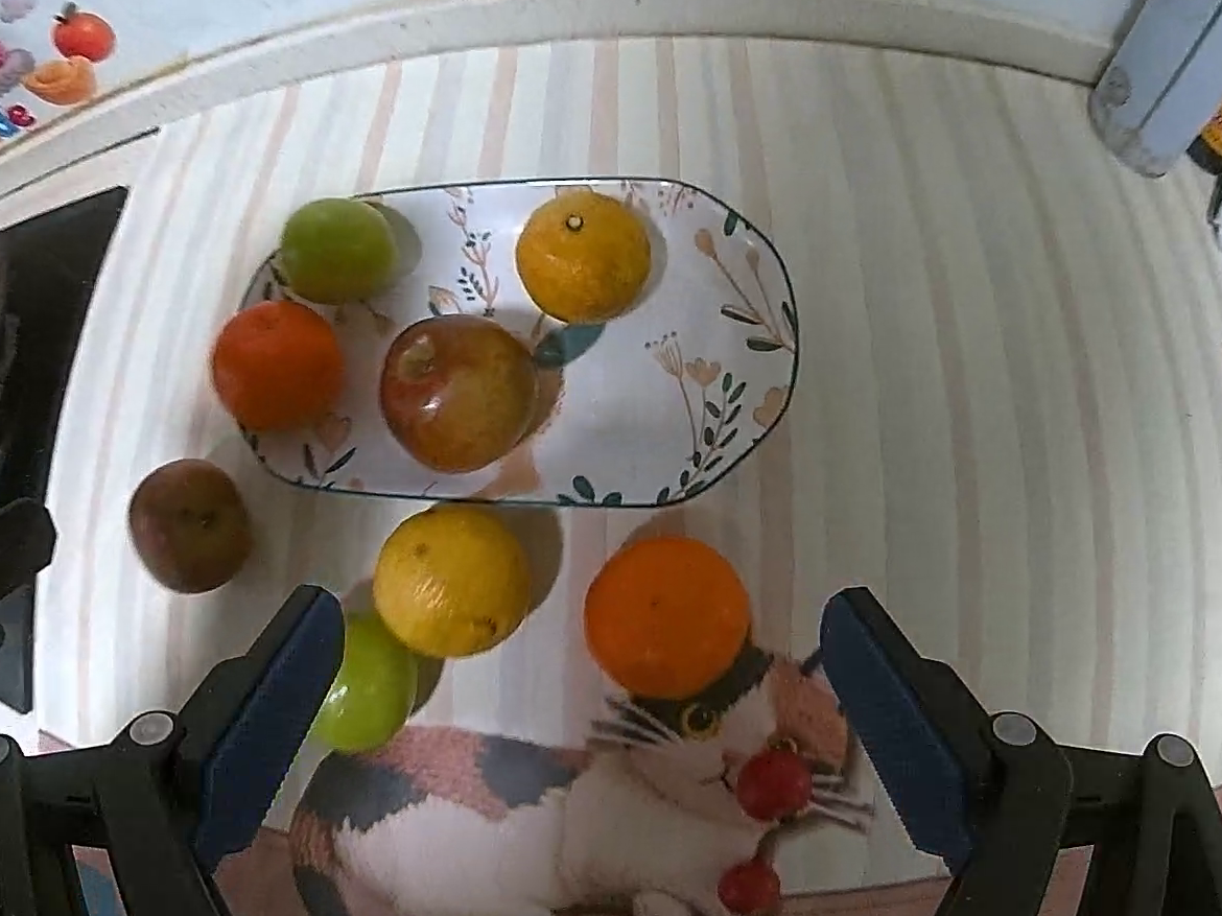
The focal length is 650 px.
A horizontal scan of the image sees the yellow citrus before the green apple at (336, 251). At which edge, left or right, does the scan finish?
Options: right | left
left
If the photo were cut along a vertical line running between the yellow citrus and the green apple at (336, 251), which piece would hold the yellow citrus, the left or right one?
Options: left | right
right
